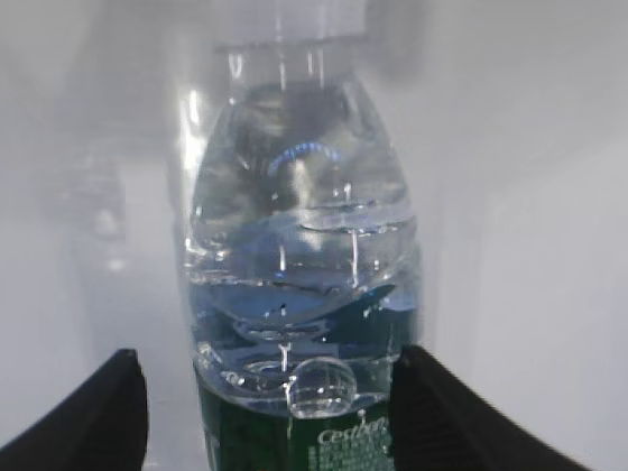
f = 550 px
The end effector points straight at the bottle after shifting 0.5 centimeters to the right and 1.8 centimeters down.
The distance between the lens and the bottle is 12.7 centimeters.
